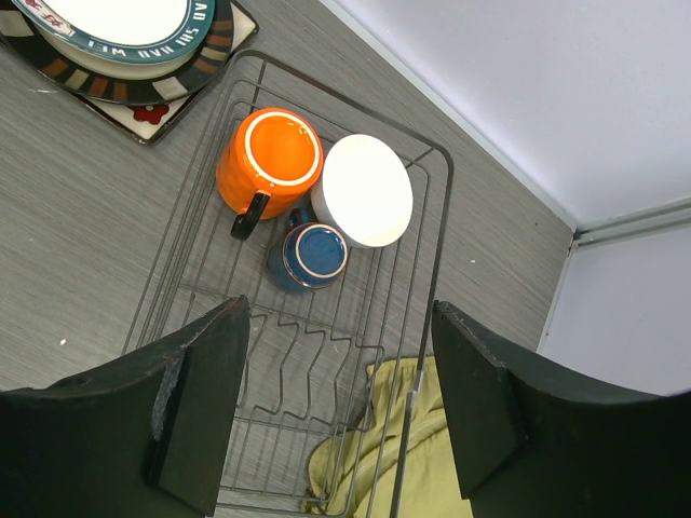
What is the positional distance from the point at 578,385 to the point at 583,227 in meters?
0.749

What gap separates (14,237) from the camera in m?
0.369

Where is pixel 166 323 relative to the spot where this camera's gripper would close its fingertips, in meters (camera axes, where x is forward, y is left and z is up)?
(0.261, 0.173, -0.045)

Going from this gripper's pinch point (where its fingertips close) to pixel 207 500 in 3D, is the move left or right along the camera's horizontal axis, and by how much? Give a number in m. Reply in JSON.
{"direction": "left", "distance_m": 0.032}

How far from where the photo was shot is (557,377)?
3.15 inches

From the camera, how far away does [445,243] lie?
22.76 inches

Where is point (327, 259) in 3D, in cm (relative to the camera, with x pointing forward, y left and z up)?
(38.4, 1.8, -0.1)

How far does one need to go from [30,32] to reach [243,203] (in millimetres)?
241

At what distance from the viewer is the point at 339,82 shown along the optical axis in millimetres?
551

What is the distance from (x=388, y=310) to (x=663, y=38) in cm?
42.1

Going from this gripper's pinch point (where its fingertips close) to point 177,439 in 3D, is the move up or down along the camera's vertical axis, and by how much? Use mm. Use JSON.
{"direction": "down", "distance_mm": 19}

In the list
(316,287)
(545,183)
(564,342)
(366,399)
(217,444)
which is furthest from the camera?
(545,183)

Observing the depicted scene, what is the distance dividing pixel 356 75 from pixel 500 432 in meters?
0.558

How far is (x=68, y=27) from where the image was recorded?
0.391m

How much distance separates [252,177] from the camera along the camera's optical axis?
1.192 feet

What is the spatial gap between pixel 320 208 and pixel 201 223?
13.0cm

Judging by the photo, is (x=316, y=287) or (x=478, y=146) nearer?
(x=316, y=287)

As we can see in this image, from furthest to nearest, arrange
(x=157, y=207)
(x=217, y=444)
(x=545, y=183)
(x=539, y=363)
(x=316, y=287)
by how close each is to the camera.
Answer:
(x=545, y=183)
(x=157, y=207)
(x=316, y=287)
(x=217, y=444)
(x=539, y=363)

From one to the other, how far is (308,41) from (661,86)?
428mm

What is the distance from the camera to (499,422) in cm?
8.4

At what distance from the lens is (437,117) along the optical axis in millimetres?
616

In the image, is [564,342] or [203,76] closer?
[203,76]

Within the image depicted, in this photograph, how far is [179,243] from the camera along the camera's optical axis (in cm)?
42.9

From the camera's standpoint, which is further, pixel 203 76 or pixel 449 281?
pixel 449 281

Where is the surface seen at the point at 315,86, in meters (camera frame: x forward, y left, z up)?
(0.533, 0.040, 0.217)

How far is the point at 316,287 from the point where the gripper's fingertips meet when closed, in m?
0.247

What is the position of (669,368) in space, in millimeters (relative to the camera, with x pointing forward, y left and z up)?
(494, -381, -130)
